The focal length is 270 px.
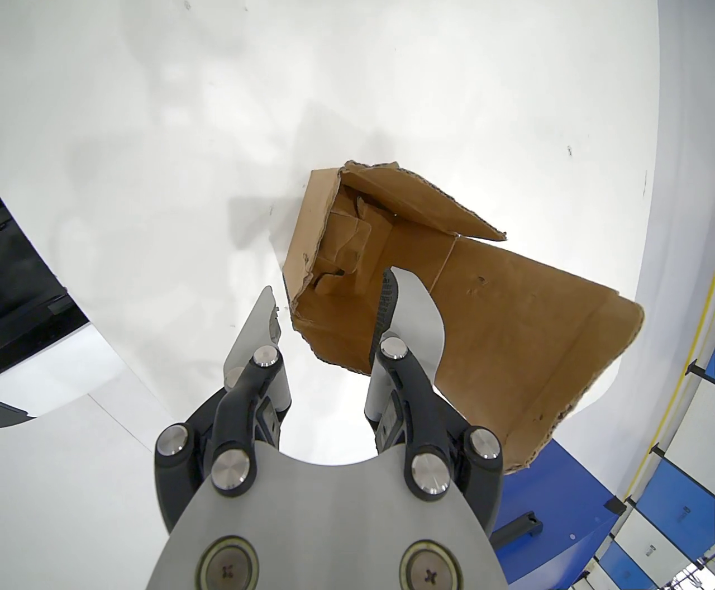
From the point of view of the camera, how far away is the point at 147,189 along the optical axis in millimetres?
178

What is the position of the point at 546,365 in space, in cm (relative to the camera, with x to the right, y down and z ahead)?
(7.2, 2.6, 9.7)

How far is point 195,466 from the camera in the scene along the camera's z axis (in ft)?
0.217

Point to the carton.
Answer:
(312, 236)

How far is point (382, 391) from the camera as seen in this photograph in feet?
0.276

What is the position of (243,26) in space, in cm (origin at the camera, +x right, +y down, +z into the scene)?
(-6.4, -16.5, 15.9)

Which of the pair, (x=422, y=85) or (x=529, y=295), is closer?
(x=529, y=295)

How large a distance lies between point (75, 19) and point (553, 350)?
0.294 metres

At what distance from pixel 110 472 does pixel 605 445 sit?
128.72 inches

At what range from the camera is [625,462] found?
2.381 metres

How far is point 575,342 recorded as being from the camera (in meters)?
0.089

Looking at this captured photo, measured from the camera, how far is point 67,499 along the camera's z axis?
41.32 inches

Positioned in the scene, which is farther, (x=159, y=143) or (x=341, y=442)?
(x=341, y=442)

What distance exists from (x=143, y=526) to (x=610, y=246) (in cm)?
191.4

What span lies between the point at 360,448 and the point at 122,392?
1033 mm

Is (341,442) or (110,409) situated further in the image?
(110,409)

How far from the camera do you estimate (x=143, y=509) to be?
1.170 metres

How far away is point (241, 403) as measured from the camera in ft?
0.235
